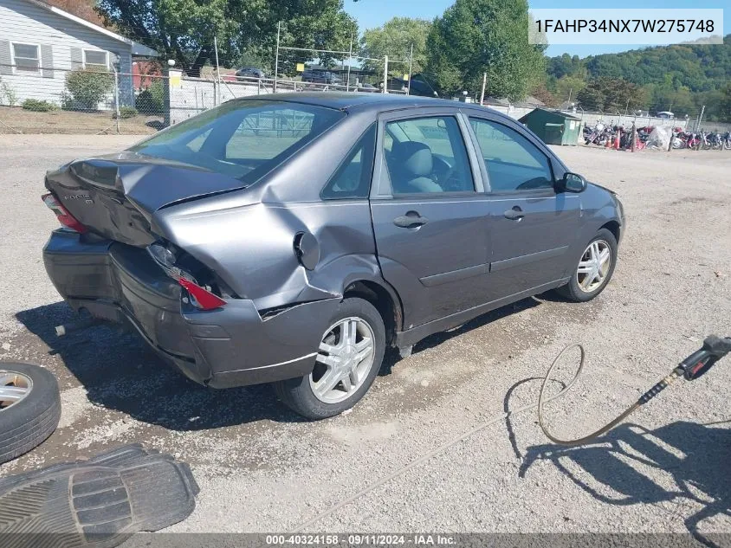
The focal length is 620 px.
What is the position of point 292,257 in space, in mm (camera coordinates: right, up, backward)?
(-356, 80, -3013)

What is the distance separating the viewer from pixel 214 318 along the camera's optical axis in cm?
284

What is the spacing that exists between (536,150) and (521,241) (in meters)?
0.81

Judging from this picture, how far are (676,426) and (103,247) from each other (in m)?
3.46

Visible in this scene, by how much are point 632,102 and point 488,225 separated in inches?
3306

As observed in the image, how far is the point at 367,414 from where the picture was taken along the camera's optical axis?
3.62 m

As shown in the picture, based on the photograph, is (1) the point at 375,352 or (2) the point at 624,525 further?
(1) the point at 375,352

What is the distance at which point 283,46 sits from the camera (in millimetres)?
36934

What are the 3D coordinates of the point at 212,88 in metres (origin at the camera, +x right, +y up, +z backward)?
(-5.72, 6.93, -23.20)

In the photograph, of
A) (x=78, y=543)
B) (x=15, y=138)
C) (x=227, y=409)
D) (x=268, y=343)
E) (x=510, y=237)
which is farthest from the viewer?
(x=15, y=138)

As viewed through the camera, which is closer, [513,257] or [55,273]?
[55,273]

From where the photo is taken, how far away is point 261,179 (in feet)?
10.1

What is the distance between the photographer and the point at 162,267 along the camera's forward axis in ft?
9.52

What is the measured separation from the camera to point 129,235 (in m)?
3.15

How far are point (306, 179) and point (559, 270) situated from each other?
2.73m

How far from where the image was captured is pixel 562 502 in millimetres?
2934

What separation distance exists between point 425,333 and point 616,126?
36.0m

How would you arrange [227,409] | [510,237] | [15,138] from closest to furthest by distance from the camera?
[227,409] < [510,237] < [15,138]

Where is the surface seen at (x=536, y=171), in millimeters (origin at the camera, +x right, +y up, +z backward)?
(1318, 788, -4782)

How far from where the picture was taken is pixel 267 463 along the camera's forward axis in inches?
122

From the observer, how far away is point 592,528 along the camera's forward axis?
2.78 meters

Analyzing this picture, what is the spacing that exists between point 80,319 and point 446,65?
6038 centimetres
